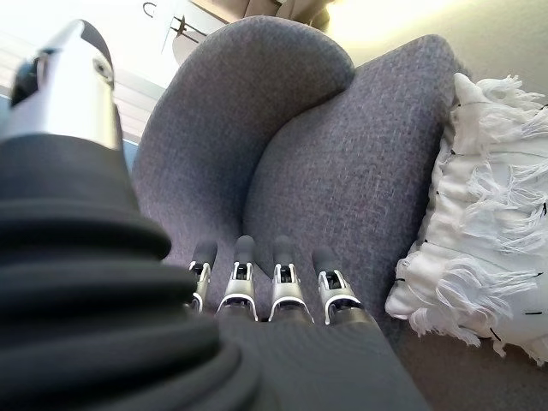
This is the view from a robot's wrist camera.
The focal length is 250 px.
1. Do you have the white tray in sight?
no
